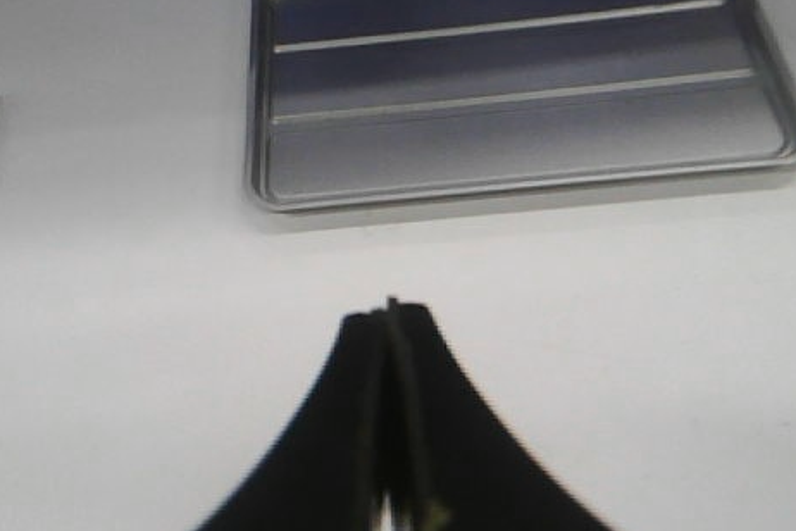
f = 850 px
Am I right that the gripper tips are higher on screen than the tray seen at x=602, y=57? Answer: No
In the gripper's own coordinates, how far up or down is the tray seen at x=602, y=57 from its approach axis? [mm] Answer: Down by 31 mm
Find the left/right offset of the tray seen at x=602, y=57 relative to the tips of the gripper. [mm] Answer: Right by 101 mm
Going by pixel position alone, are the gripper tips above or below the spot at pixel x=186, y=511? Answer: Above
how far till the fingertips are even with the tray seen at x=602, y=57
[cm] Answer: 28.5 cm
